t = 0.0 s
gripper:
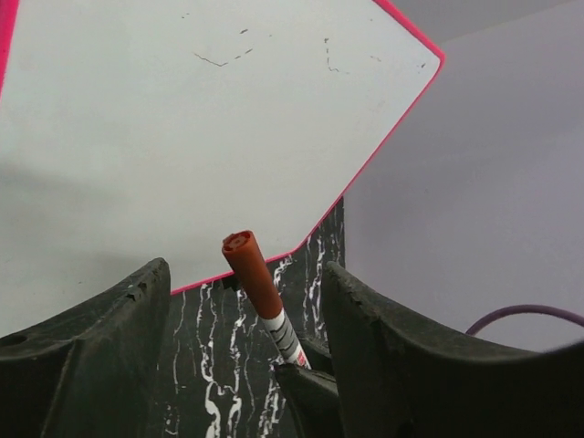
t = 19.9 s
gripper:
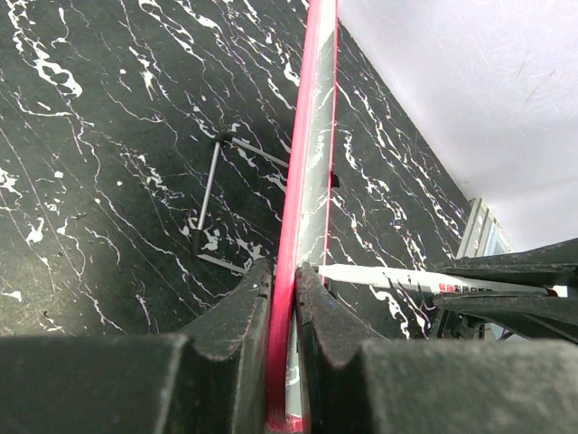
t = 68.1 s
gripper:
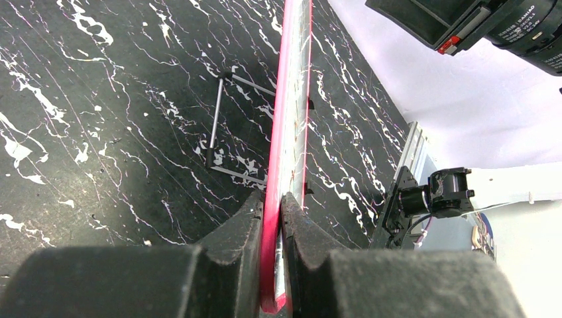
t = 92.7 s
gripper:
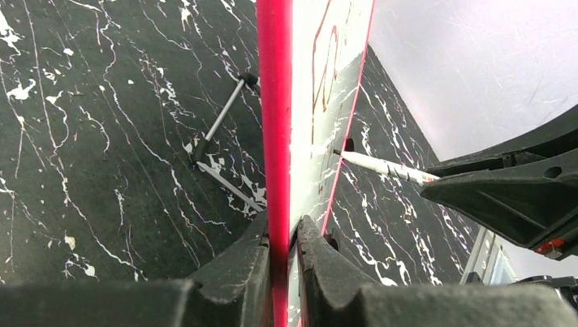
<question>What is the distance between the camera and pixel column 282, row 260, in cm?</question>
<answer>11.6cm or so.</answer>
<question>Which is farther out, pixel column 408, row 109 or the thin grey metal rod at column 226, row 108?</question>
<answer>Pixel column 408, row 109 is more distant.</answer>
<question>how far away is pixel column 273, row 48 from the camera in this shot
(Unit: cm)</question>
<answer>Depth: 7.5cm.</answer>
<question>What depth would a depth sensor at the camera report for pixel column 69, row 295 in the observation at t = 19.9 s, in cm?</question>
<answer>Estimated at 29.5cm.</answer>
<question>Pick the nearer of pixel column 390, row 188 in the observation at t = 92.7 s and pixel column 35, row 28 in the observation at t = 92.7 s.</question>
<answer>Pixel column 35, row 28 in the observation at t = 92.7 s is closer.</answer>
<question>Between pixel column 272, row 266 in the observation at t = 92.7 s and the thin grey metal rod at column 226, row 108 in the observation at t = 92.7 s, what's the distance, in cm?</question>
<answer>Looks like 26.4cm.</answer>
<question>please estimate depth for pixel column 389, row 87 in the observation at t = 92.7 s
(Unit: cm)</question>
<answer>Pixel column 389, row 87 in the observation at t = 92.7 s sits about 70.4cm away.</answer>
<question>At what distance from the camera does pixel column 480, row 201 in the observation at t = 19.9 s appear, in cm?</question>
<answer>That's 82.3cm.</answer>
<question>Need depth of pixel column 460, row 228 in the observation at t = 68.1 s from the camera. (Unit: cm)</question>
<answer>It's roughly 83.6cm from the lens.</answer>
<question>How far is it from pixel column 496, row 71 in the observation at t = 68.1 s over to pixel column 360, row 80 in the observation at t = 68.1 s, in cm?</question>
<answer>About 30.1cm.</answer>
